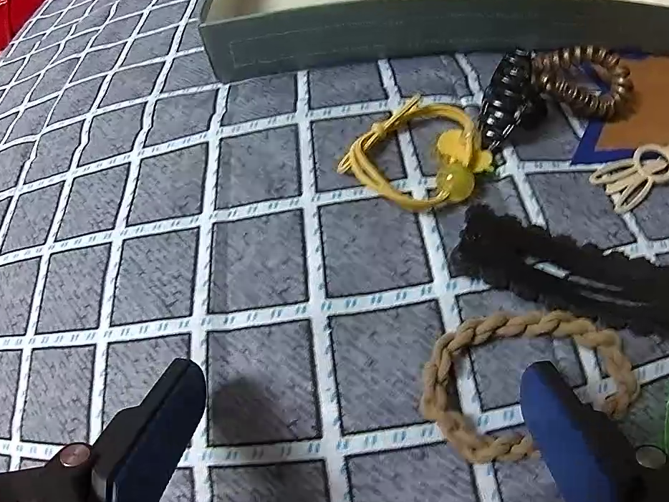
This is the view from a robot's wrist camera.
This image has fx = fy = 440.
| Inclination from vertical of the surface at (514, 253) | 79 deg |
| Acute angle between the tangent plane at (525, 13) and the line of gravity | 3 deg |
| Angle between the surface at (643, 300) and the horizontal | 12 deg |
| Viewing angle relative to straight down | 32 deg |
